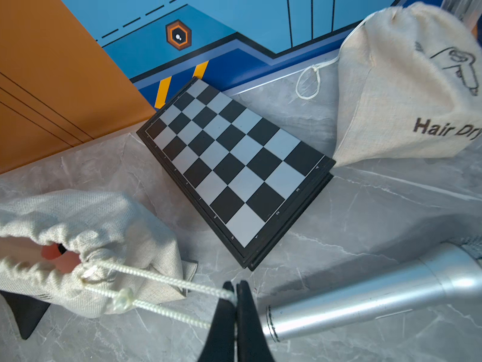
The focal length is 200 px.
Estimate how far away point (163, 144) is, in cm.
35.4
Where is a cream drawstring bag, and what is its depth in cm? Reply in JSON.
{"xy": [20, 229], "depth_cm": 14.9}
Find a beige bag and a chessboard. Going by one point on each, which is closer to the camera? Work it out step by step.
Beige bag: at (418, 102), depth ≈ 20.7 cm
Chessboard: at (247, 172), depth ≈ 27.5 cm
Compare the depths: 20.7 < 27.5
Closer: beige bag
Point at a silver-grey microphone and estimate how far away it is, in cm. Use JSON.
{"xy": [476, 269], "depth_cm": 16.0}
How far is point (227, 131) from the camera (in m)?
0.318
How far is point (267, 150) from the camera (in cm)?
28.0
